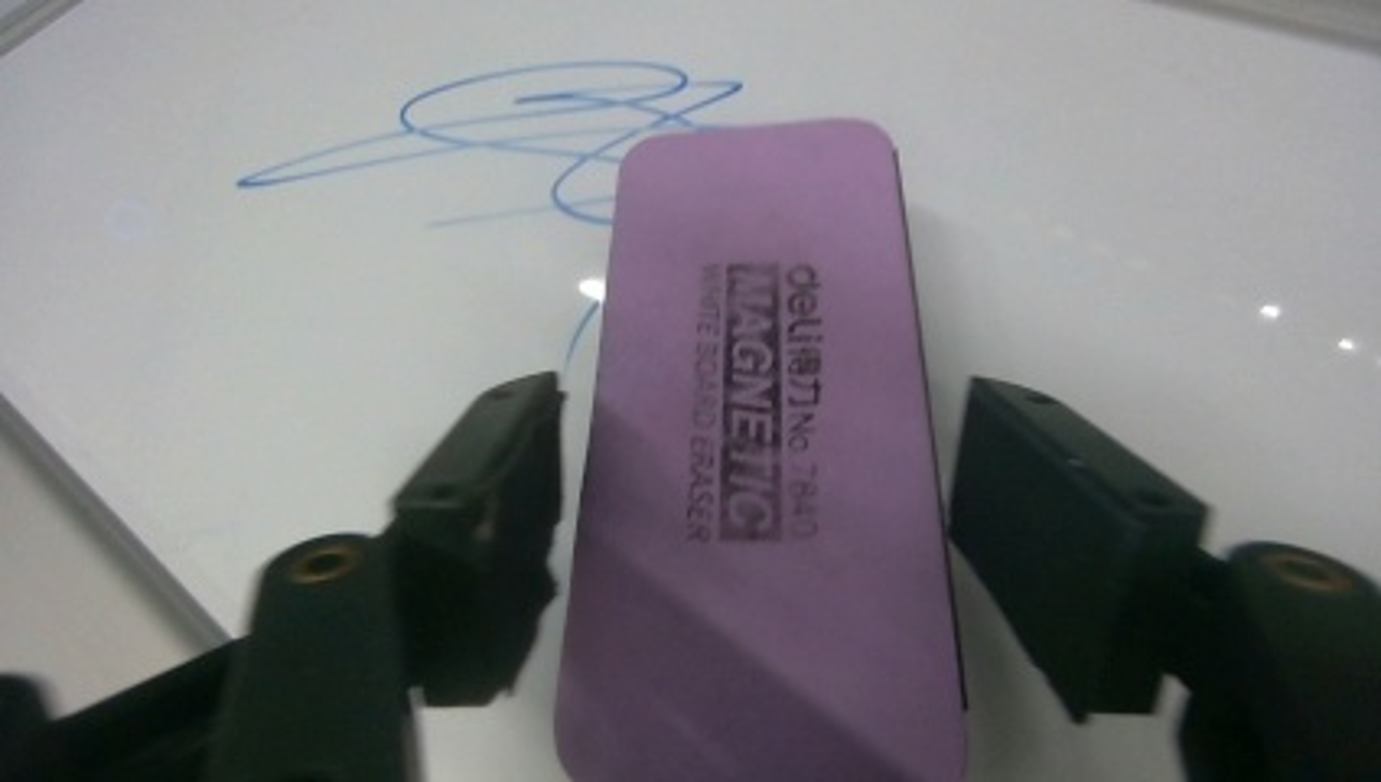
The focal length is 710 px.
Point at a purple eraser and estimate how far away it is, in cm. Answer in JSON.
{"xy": [760, 656], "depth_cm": 7.7}
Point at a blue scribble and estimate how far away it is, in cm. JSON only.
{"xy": [568, 112], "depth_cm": 18.3}
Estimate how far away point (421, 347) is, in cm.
15.5
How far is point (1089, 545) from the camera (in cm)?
6.8
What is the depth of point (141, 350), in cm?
16.7
